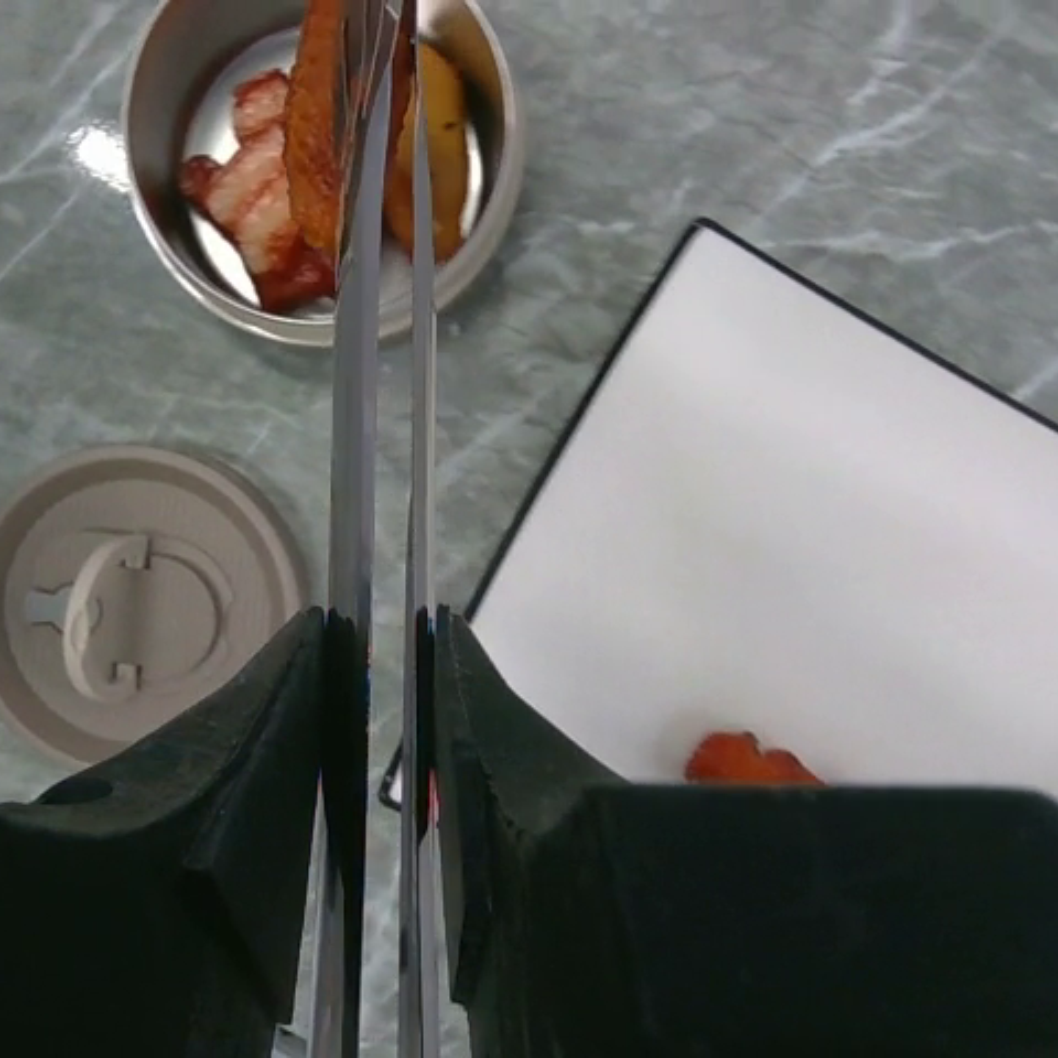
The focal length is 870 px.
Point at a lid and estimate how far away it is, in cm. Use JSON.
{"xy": [135, 574], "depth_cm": 28.8}
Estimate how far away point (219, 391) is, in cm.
29.9
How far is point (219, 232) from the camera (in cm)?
27.1
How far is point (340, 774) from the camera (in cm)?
13.8
